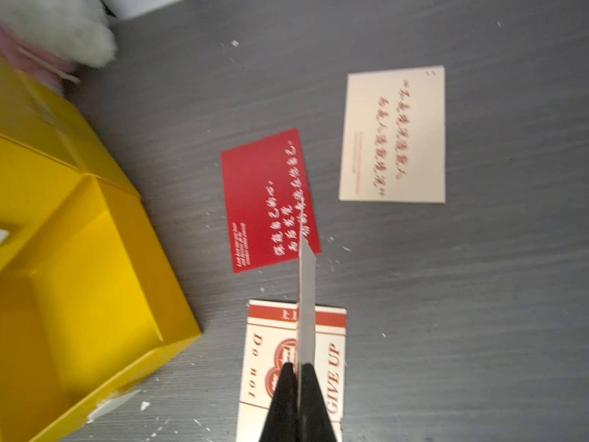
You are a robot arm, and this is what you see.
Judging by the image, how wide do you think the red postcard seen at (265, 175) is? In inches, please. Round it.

That'd be about 4 inches.

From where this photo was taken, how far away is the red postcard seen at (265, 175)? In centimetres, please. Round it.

Roughly 29 centimetres.

